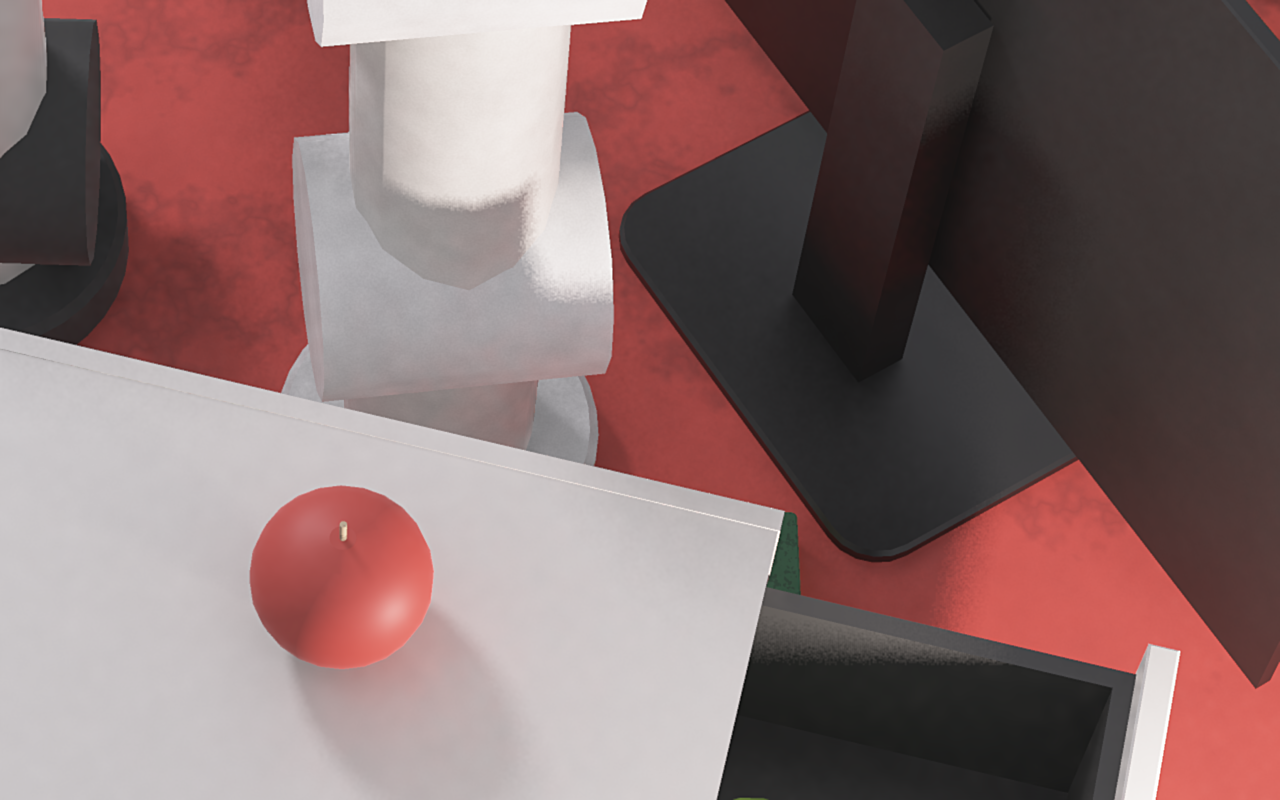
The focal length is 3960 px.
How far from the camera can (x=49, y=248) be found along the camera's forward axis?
173.2cm

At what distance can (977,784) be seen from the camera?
1582 millimetres

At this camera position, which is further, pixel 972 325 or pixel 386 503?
pixel 972 325

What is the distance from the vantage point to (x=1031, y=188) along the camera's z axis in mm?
1644

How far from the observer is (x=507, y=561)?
1466mm

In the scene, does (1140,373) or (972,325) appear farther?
(972,325)

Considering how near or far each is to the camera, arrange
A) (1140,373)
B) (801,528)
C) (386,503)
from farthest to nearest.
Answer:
(801,528) → (1140,373) → (386,503)

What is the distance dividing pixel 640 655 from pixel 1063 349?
1.045 ft

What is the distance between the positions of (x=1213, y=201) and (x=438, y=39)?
303mm

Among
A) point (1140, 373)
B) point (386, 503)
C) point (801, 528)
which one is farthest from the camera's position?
point (801, 528)

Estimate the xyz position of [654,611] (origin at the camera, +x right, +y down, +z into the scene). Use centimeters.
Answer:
(0.5, 7.8, 146.1)

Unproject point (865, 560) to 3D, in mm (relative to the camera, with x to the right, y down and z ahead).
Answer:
(102, 73, 1792)

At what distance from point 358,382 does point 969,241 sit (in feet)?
0.933

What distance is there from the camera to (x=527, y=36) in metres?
1.478

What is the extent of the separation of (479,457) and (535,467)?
0.021 metres

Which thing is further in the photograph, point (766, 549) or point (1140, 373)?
point (1140, 373)

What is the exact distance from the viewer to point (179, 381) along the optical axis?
1492mm

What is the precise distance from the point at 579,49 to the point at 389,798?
597mm

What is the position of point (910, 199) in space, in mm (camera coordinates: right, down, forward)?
(116, -86, 1695)

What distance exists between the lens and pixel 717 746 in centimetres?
143.6

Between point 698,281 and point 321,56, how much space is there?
0.719 ft

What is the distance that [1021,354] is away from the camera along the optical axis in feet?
5.663

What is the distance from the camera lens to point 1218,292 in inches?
60.79
